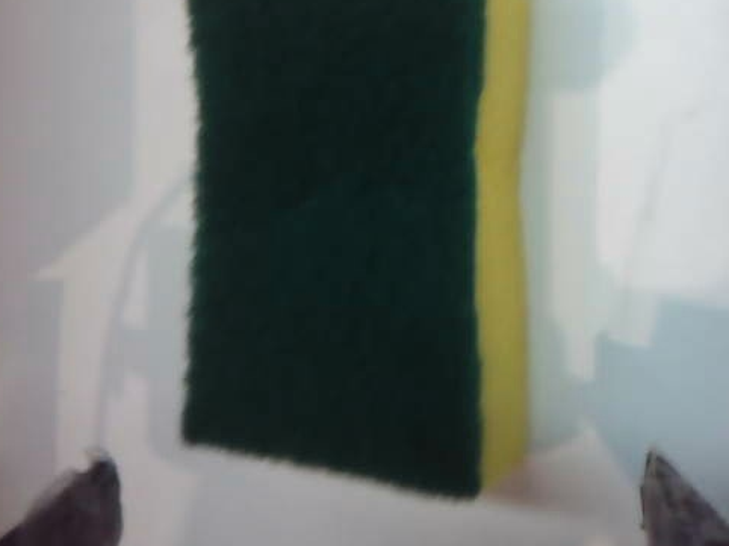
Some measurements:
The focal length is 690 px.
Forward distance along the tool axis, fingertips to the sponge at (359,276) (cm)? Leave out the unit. 4.8
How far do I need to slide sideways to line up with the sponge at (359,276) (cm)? left by 1.0
